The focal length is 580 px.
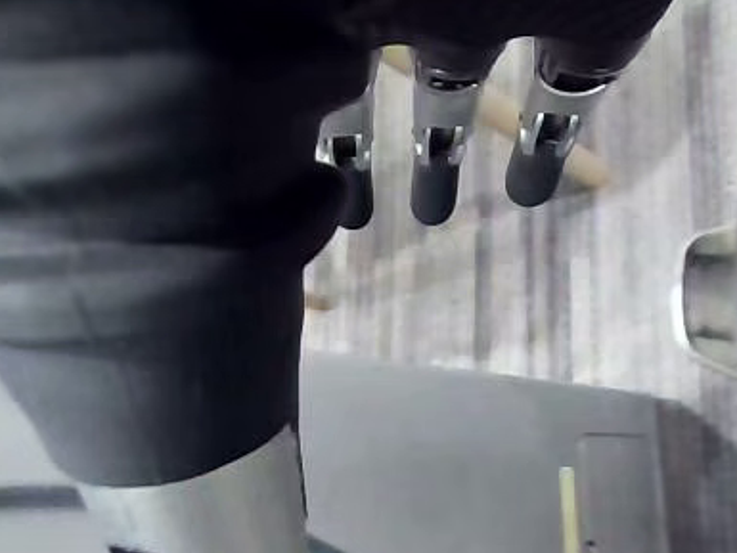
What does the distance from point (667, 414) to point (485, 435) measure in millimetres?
200

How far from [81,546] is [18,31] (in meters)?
0.18

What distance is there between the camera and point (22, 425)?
17.3cm

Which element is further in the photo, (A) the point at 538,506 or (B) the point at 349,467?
(A) the point at 538,506

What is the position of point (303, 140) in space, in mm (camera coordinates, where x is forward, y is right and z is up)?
(55, -6, 13)

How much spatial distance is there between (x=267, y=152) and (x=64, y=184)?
1.6cm

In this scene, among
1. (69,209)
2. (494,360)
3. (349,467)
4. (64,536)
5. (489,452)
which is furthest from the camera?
(494,360)

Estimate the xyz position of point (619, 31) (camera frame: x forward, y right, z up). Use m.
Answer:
(0.087, 0.036, 0.035)

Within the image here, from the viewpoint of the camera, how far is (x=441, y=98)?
0.15 m

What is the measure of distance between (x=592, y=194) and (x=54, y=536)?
19.28 inches

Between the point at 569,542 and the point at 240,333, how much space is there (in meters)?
0.36

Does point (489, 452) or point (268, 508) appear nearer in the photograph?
point (268, 508)

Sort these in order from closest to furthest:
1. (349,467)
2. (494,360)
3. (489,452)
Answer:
(349,467) < (489,452) < (494,360)

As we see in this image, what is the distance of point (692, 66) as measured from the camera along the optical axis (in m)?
0.49

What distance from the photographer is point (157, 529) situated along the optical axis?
58mm

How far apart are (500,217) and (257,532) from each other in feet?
1.88

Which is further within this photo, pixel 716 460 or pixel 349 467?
pixel 716 460

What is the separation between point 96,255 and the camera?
0.05 meters

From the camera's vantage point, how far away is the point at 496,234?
60.6 centimetres

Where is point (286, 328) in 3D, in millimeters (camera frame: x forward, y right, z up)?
(61, -9, -5)

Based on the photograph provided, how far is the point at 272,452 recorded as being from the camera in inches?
2.49

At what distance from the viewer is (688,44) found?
49.5 centimetres

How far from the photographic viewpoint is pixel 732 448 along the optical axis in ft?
1.31
